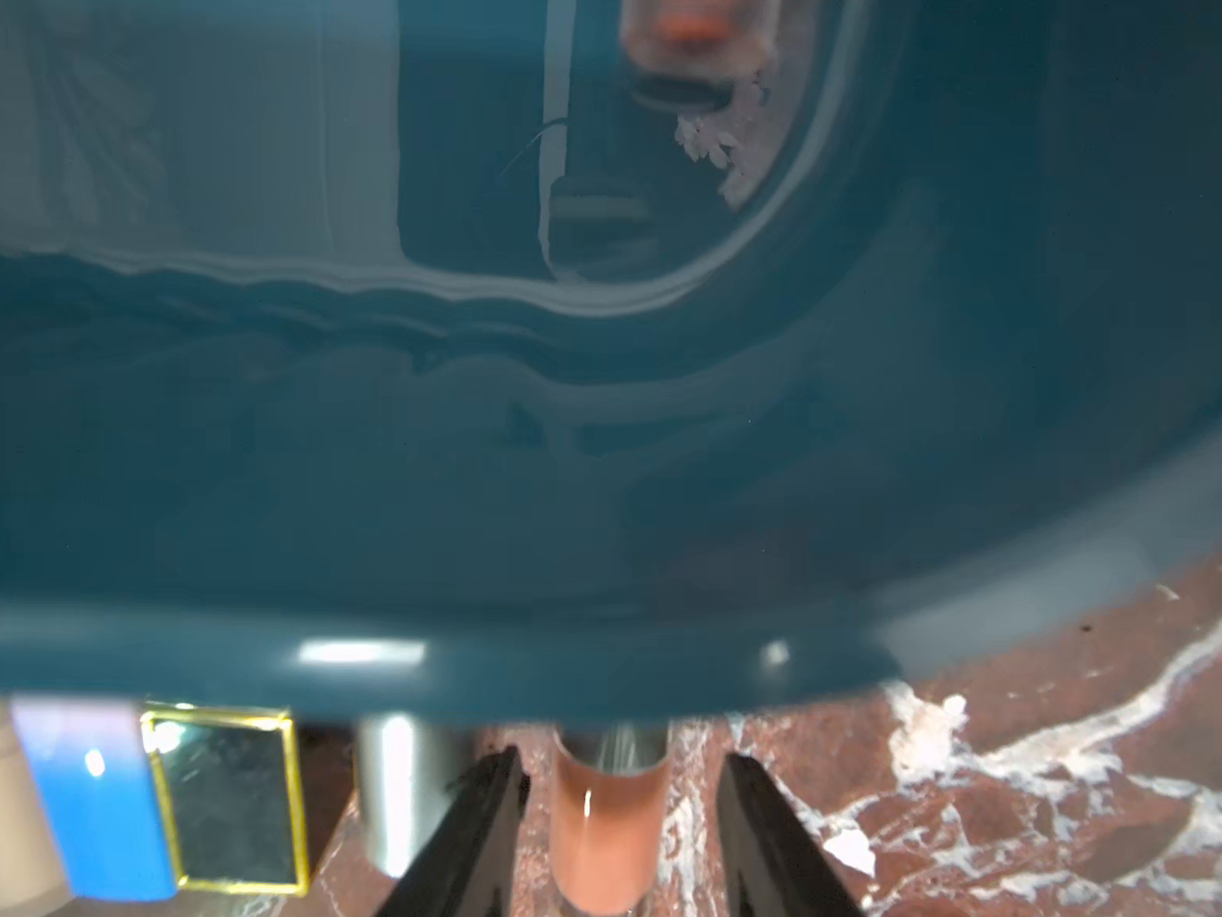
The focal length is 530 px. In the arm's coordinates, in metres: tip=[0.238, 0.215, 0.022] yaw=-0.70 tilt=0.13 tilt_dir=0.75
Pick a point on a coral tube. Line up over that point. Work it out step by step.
Coral tube: pixel (606, 816)
Where the gripper would land: (621, 774)
Offset right in the image ≈ -0.003 m
Offset up in the image ≈ -0.005 m
Image right, in the arm's axes = (cos(yaw), sin(yaw)) = (cos(-0.70), sin(-0.70)) = (0.765, -0.644)
Image up, in the arm's axes = (-sin(yaw), cos(yaw)) = (0.644, 0.765)
Move = offset right × image right + offset up × image up = -0.003 × (0.765, -0.644) + (-0.005) × (0.644, 0.765) = (-0.006, -0.002) m
New position = tip + move = (0.238, 0.215) + (-0.006, -0.002) = (0.232, 0.213) m
Distance to move = √((-0.006)² + (-0.002)²) = 0.006 m
Lined up already (within 0.02 m)? 0.006 < 0.02, so yes
